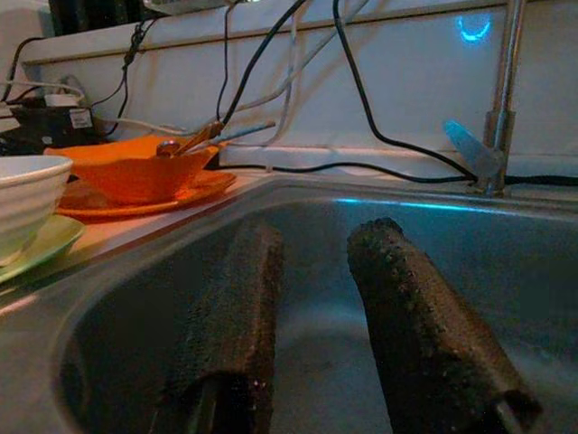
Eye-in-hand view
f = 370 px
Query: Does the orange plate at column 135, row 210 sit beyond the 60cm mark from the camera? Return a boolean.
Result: False
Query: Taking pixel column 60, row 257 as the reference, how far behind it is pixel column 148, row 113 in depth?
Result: Approx. 37.7cm.
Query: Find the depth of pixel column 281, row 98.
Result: Approx. 53.9cm.
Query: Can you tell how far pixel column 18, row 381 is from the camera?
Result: Approx. 16.0cm.
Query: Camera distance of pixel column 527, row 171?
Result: Approx. 42.7cm.
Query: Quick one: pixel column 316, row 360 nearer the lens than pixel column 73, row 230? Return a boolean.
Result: False
